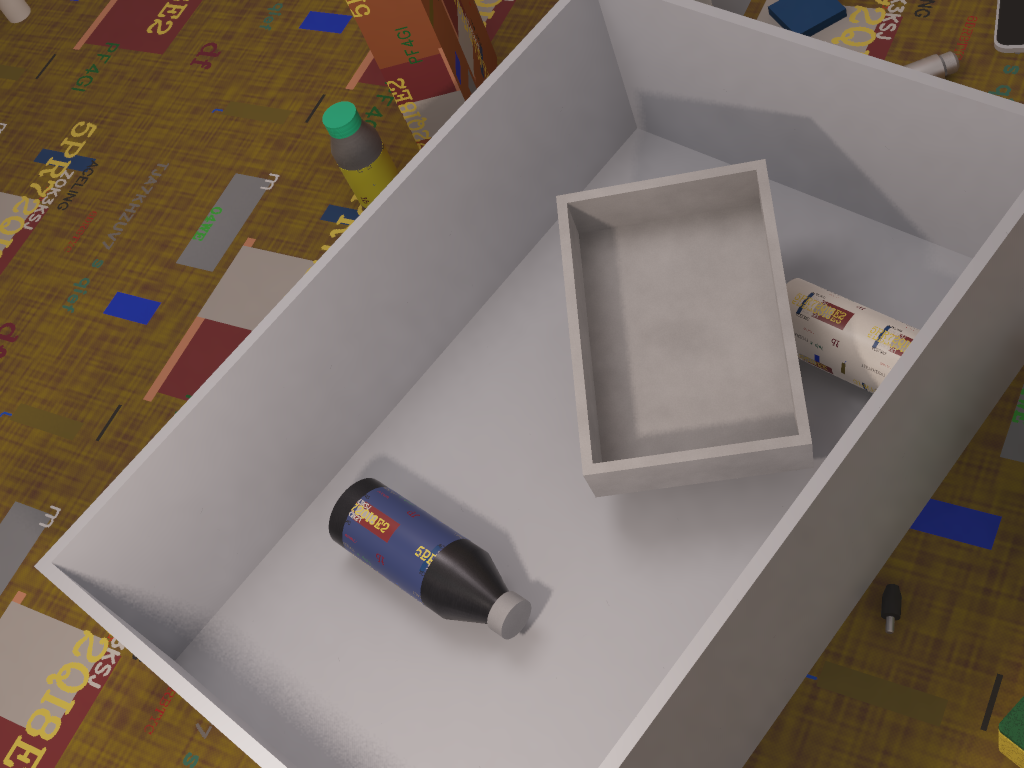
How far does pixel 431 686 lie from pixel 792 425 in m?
0.307

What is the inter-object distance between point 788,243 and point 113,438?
1.917 ft

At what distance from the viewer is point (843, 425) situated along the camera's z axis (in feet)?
3.149

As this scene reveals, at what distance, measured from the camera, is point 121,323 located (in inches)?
48.50

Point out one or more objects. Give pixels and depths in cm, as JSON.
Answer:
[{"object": "bottle", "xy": [425, 558], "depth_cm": 93.4}, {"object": "plug", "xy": [891, 606], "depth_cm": 86.8}]

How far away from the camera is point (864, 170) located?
39.69 inches

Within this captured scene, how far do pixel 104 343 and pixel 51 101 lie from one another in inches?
14.57

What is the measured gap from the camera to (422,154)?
991mm

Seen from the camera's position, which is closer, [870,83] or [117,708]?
[870,83]

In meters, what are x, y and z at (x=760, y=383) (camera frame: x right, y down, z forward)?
(0.173, 0.000, 0.949)

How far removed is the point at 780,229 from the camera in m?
1.072

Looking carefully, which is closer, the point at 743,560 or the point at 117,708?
the point at 743,560

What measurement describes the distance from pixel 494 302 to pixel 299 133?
320 mm

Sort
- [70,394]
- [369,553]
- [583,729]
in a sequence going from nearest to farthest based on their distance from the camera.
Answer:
1. [583,729]
2. [369,553]
3. [70,394]

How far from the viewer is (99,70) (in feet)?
4.778

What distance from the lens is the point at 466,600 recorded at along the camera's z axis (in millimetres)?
919

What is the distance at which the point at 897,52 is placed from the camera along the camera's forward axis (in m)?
1.143

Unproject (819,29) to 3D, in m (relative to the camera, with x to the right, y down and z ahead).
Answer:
(0.267, -0.308, 1.180)
